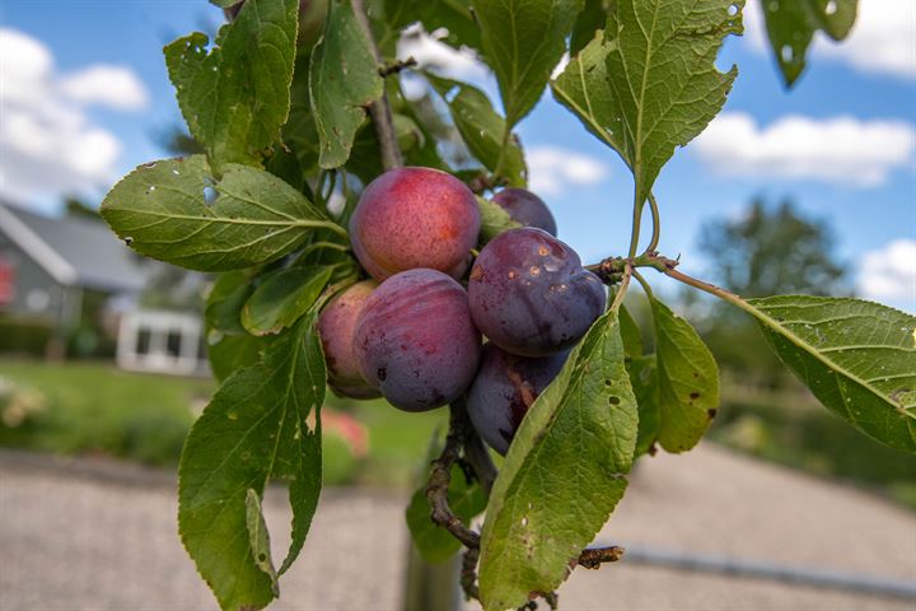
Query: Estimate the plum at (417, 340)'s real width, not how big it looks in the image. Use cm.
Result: 4.4 centimeters.
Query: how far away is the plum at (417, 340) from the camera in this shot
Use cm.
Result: 37.2 centimeters.
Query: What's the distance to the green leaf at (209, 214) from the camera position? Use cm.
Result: 38.2 centimeters.
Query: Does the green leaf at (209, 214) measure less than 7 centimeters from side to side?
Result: Yes.
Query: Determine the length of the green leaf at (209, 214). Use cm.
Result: 7.7 centimeters.
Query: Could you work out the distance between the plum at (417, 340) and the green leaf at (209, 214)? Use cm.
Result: 7.7 centimeters.
